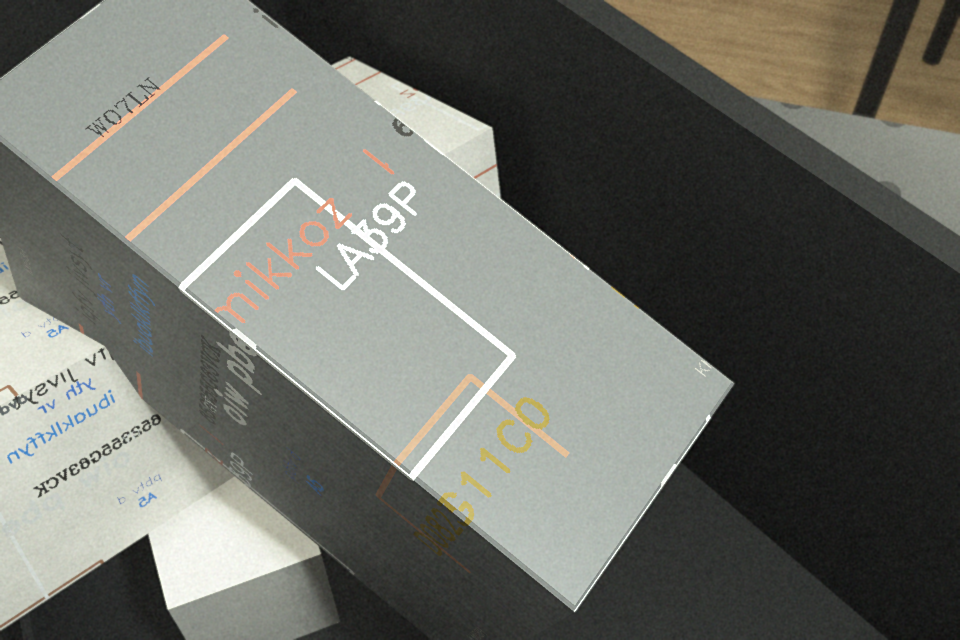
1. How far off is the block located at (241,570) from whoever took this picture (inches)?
13.4 inches
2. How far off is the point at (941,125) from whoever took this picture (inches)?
67.6 inches
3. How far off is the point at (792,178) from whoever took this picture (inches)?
11.5 inches
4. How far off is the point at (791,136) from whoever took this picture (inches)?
11.5 inches
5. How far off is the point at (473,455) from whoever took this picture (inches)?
9.2 inches
